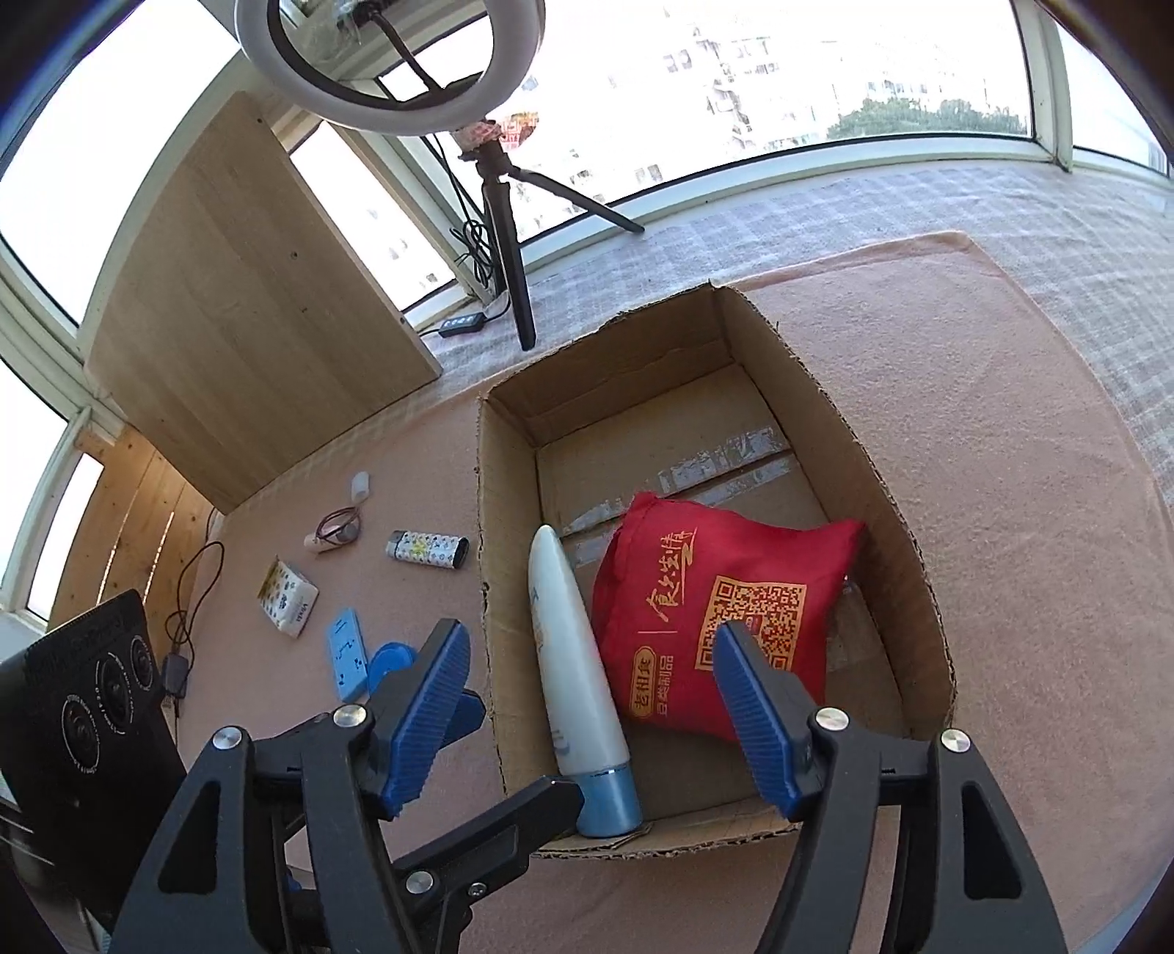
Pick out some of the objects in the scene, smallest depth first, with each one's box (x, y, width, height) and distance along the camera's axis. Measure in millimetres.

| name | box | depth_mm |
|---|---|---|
| blue round cap | [568, 763, 75, 75] | 158 |
| white tube | [529, 525, 113, 312] | 169 |
| red fabric pouch | [591, 493, 273, 247] | 182 |
| blue round cap | [368, 641, 48, 52] | 280 |
| cardboard box | [479, 285, 475, 572] | 281 |
| patterned lighter | [386, 531, 82, 38] | 304 |
| black tripod | [461, 124, 183, 227] | 307 |
| small white box | [258, 557, 60, 81] | 351 |
| small white cap | [351, 471, 19, 34] | 406 |

